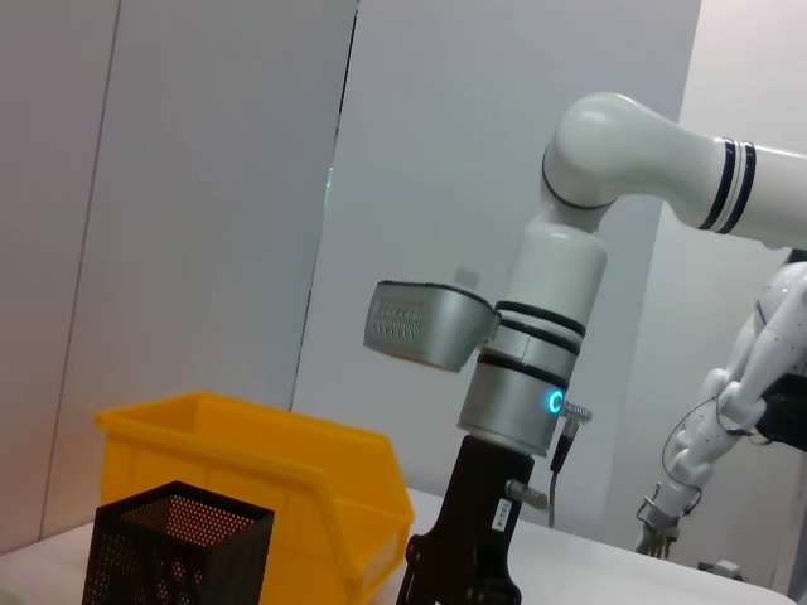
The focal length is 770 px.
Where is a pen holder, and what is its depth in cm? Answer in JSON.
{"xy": [172, 547], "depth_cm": 39.1}
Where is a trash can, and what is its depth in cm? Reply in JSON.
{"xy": [251, 473], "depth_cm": 52.3}
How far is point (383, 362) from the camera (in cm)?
95.1
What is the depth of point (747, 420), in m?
1.992
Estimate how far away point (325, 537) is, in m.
0.512
